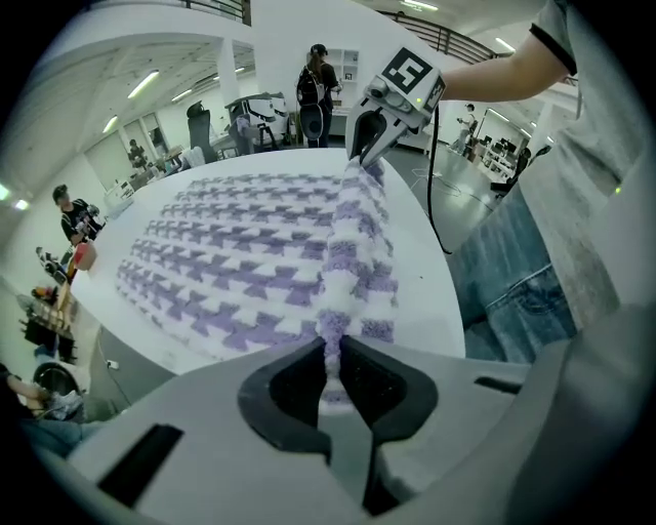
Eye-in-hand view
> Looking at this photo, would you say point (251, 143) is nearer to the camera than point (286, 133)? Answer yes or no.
Yes
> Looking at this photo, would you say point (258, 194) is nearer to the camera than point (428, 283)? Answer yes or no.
No
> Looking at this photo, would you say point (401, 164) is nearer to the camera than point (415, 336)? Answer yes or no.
No
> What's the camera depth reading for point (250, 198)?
The z-distance from the camera to point (250, 198) is 27.2 centimetres.
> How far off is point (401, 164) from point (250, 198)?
From point (250, 198) to point (401, 164) it is 350.5 centimetres.
